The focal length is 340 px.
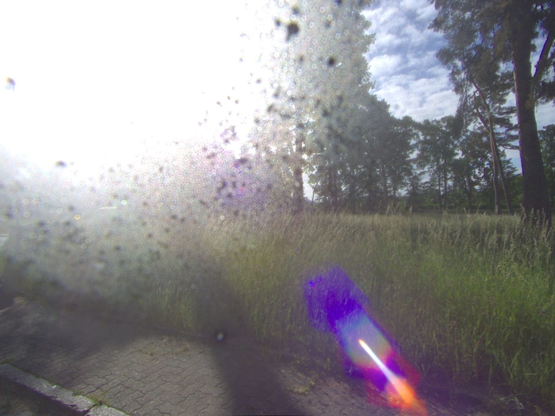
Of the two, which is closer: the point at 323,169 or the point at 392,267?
the point at 392,267

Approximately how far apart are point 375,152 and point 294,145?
1089 inches

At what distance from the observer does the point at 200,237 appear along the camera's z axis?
229 inches

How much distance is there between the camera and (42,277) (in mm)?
5511

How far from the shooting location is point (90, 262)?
6.07 metres

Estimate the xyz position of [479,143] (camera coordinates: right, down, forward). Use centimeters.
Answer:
(2819, -861, 4828)

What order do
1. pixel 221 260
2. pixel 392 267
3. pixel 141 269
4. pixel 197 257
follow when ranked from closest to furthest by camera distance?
pixel 392 267
pixel 221 260
pixel 197 257
pixel 141 269

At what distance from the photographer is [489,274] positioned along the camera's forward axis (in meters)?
3.71

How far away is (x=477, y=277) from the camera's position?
4104 mm

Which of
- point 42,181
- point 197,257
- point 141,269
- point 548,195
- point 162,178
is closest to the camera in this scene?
point 197,257

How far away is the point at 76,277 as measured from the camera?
5.53 metres

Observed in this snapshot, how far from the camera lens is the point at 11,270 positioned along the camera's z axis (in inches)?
279

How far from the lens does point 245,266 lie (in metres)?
5.18

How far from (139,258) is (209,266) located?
1984 millimetres

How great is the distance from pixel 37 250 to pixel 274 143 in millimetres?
13495

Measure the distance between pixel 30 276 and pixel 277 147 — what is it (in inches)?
731

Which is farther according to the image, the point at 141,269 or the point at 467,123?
the point at 467,123

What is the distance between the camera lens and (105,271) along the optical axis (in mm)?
5843

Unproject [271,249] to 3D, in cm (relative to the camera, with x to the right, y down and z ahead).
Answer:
(-9, 59, 510)

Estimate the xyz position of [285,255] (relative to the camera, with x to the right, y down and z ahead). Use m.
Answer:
(0.13, 0.68, 5.03)

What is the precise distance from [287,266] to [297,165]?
15609 mm

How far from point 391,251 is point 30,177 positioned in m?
65.5

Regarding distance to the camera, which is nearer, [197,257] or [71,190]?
[197,257]
